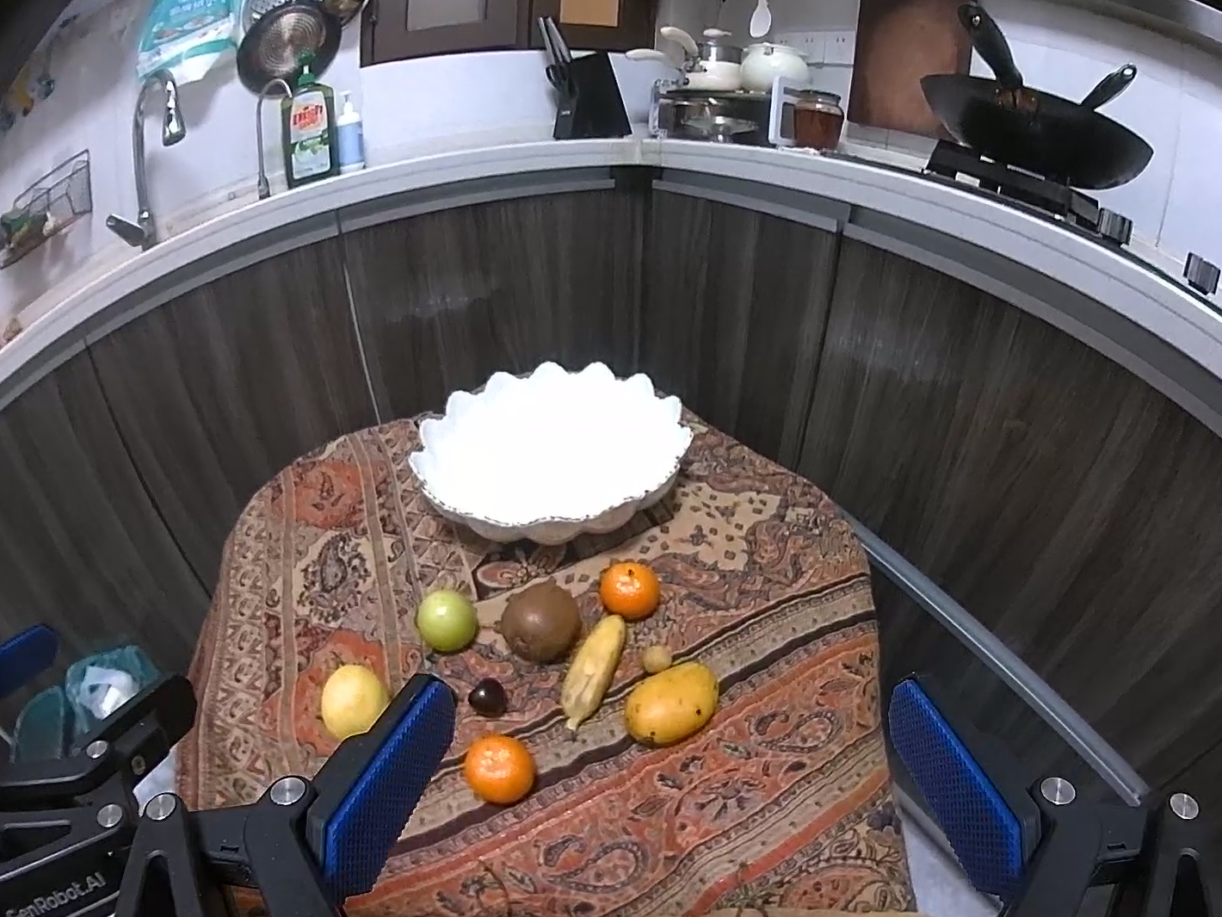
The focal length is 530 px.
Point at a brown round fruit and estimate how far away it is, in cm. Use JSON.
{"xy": [541, 621], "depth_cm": 37.2}
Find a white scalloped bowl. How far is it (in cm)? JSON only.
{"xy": [551, 467], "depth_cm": 57.0}
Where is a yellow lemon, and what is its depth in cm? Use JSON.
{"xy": [351, 702], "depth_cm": 29.9}
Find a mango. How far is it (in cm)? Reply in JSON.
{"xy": [671, 702], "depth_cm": 33.9}
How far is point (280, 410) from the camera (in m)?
0.58
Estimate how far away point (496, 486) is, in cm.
54.1
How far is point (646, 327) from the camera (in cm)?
83.4
